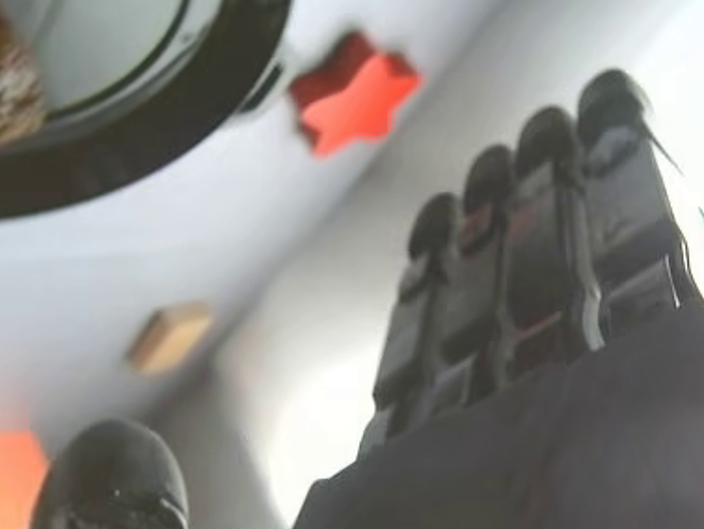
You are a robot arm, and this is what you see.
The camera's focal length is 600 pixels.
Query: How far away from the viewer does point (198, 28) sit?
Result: Somewhere near 20.2 cm.
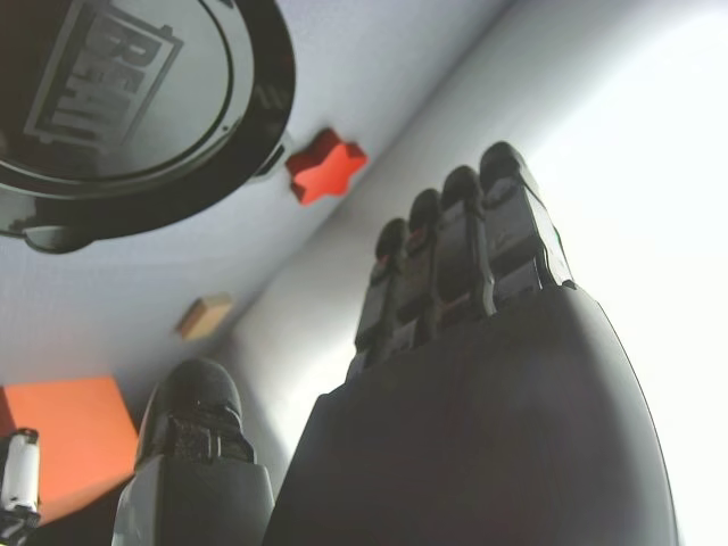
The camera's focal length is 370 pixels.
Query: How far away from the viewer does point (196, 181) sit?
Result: Somewhere near 20.2 cm.
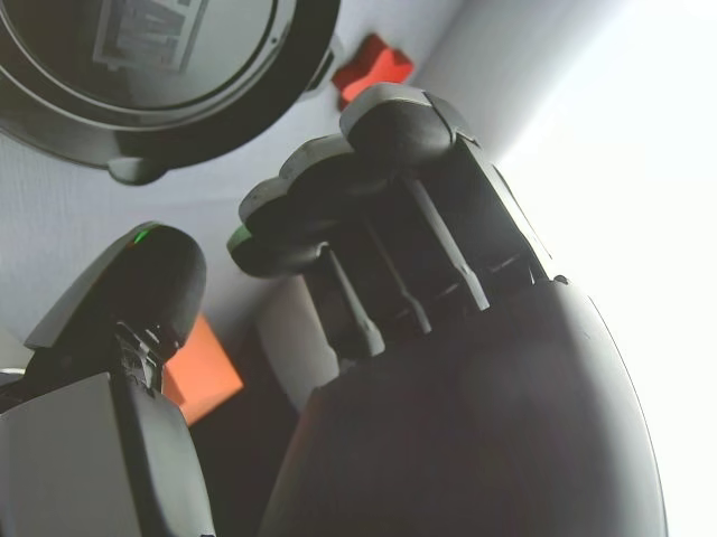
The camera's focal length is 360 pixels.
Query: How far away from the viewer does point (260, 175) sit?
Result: Somewhere near 26.7 cm.
